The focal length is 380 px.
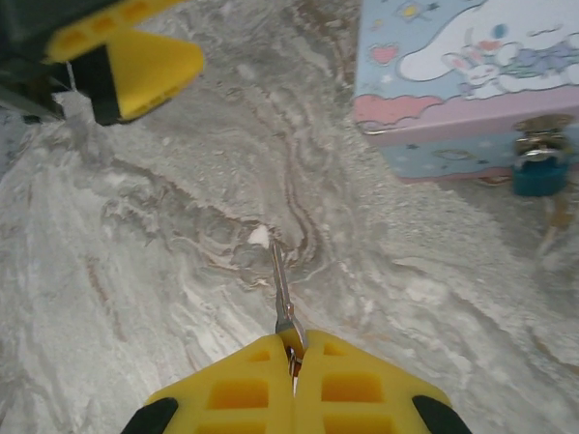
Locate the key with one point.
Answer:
(283, 289)

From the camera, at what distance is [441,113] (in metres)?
0.179

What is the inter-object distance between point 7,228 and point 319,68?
1.616 feet

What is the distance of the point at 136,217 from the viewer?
39.0 centimetres

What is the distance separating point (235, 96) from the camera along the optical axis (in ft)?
1.227

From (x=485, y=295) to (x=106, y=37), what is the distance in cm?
22.4

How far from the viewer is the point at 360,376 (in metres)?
0.072

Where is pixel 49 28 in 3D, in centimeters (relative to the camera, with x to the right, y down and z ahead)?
(-7.5, -5.9, 11.6)

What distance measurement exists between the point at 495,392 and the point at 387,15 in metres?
0.215

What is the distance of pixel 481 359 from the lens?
0.204 m

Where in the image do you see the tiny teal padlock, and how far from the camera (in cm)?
(539, 177), 19.4 cm

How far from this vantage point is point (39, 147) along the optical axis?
0.561 meters

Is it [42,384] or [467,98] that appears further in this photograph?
[42,384]

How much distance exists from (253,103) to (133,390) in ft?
0.903

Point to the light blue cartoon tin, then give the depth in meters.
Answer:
[481,67], 0.176 meters

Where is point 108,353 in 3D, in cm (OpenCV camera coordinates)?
(-16.7, 12.6, 34.8)

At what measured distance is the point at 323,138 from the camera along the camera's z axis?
0.996 ft

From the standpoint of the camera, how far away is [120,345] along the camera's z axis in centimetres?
34.4

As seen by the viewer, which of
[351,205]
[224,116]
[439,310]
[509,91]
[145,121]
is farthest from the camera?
[145,121]

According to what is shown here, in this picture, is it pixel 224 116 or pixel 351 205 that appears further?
pixel 224 116
